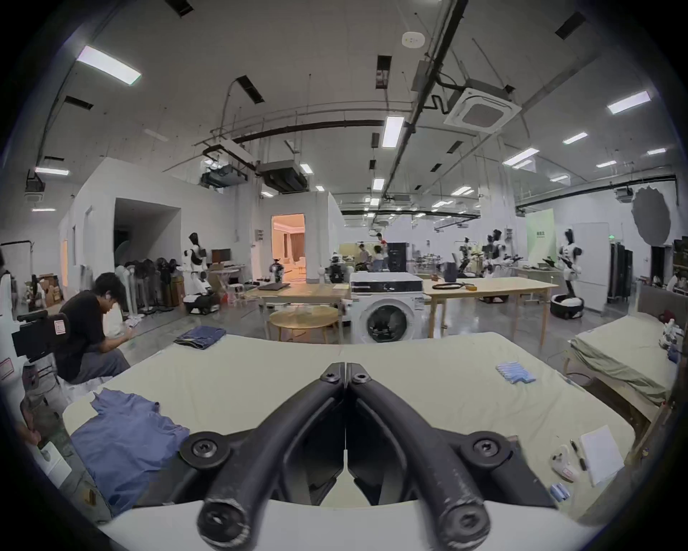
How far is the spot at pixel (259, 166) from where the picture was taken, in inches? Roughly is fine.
Looks like 192 in.

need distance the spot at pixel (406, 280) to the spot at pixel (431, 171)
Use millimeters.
About 8736 mm.

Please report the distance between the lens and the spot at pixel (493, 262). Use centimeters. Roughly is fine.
About 363 cm from the camera.

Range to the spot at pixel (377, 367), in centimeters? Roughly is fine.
That's 85 cm.

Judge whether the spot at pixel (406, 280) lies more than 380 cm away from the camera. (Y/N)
N

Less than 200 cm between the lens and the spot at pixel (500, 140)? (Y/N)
N

